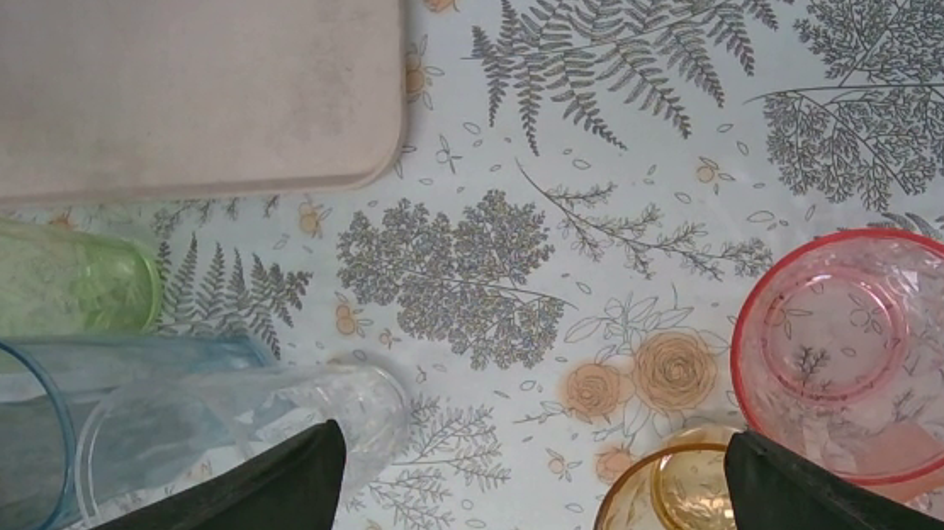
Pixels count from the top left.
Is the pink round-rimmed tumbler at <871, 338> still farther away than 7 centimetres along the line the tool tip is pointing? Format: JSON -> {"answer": true}
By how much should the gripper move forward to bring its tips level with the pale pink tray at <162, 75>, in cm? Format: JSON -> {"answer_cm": 28.4}
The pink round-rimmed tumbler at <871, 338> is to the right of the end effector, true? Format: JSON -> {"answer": true}
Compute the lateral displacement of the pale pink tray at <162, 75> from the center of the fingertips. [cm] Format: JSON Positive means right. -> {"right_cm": -21.7}
